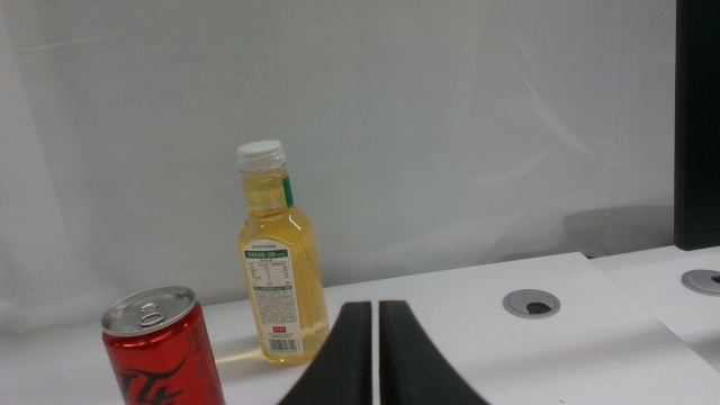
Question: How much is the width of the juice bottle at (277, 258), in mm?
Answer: 67 mm wide.

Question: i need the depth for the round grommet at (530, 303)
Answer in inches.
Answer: Depth: 20.6 in.

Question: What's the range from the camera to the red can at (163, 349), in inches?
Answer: That's 12.2 in.

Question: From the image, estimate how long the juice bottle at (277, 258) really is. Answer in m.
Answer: 0.206 m.

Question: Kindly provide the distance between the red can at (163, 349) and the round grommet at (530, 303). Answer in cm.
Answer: Just about 36.7 cm.

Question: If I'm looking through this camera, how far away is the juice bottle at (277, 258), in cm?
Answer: The camera is 43.5 cm from the juice bottle at (277, 258).

